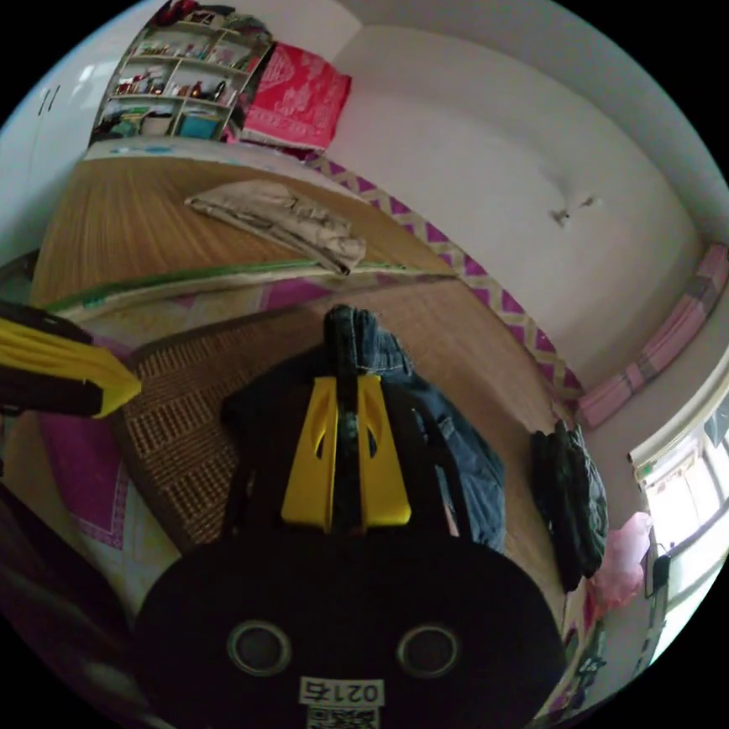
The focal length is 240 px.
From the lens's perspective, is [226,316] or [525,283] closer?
[226,316]

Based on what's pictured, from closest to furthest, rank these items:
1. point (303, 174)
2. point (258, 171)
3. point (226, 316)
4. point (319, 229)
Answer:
point (226, 316), point (319, 229), point (258, 171), point (303, 174)

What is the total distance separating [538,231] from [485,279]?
0.592 meters

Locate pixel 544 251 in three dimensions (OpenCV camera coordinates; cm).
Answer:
(137.2, -86.7, 141.1)

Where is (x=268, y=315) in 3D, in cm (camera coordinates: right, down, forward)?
(-15.0, -7.8, 35.3)

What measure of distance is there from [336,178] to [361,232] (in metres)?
1.562

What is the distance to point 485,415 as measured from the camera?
0.577 meters

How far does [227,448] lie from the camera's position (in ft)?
0.683

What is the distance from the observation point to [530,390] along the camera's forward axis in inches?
40.99

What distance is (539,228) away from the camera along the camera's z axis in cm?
136.4

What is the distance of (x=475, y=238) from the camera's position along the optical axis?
1.633 m

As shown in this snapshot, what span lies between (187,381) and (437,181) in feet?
7.207

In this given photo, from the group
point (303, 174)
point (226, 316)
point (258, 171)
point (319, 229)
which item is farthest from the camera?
point (303, 174)

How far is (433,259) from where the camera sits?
4.983 feet

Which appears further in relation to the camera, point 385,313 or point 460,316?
point 460,316

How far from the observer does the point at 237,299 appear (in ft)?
1.186

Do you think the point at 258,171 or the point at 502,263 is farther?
the point at 502,263

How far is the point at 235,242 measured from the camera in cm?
43.6

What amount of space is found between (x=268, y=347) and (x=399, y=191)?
2108 mm

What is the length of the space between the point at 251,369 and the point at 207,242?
33.1 cm

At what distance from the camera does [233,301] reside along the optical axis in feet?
1.159

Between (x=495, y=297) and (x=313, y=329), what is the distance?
177.8 centimetres

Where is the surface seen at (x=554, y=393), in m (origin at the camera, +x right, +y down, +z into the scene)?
(1.461, 0.200, 1.495)
